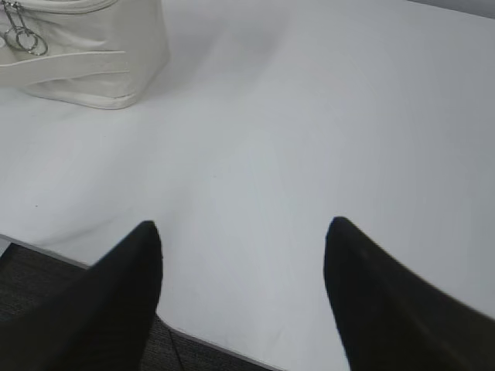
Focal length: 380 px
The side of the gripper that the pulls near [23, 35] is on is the left.
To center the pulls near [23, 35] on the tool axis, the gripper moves 22 cm left and 4 cm up.
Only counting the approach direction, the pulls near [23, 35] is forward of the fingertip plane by 32 cm.
